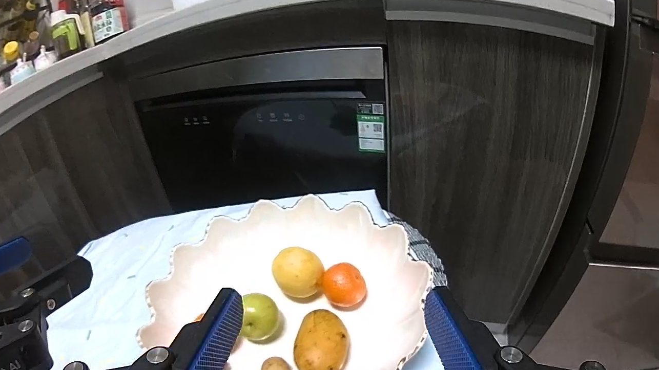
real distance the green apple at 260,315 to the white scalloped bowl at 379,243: 14.6 cm.
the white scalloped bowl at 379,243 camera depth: 33.7 cm.
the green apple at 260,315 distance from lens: 27.9 cm.
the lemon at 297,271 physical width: 5.3 cm.
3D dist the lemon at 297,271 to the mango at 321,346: 8.3 cm.
